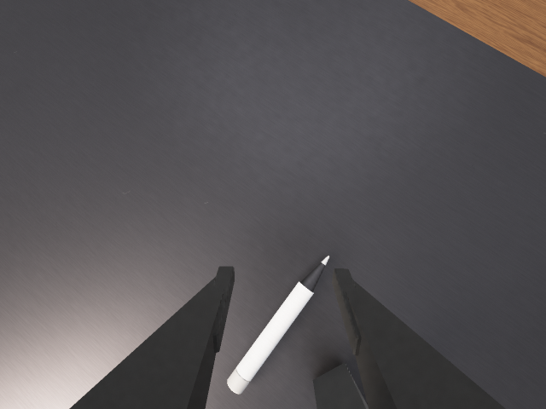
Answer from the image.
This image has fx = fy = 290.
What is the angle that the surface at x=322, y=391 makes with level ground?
90°
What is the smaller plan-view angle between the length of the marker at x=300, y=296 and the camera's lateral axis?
53°
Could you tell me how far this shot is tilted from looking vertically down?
10°
